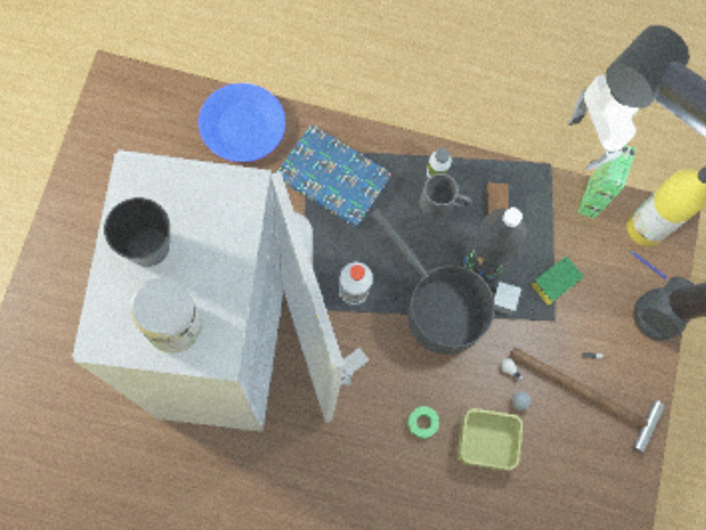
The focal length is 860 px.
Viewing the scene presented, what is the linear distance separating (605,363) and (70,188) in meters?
1.199

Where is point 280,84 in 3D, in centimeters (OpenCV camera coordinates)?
(-23.0, -57.0, 276.0)

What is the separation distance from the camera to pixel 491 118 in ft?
9.065

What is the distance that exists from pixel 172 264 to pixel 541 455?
0.942m

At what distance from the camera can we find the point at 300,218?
1.598 meters

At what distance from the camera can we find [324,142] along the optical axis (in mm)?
1901

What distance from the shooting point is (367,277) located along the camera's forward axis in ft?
5.668

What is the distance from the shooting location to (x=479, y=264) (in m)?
1.732

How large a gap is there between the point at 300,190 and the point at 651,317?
0.786 m

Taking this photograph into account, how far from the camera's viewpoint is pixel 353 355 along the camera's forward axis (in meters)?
1.774

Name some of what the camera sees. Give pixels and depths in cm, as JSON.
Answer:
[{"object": "tray", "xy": [489, 439], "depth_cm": 175.3}, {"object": "plate", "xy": [242, 122], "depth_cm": 192.9}, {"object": "hammer", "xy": [599, 399], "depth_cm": 176.6}, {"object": "bottle", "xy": [355, 283], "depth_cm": 171.7}]

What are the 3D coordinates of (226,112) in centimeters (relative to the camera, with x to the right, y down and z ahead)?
(-28.0, -33.8, 193.4)

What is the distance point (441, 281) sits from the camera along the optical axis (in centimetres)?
184.2

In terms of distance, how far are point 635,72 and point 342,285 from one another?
0.729m

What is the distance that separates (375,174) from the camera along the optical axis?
74.21 inches
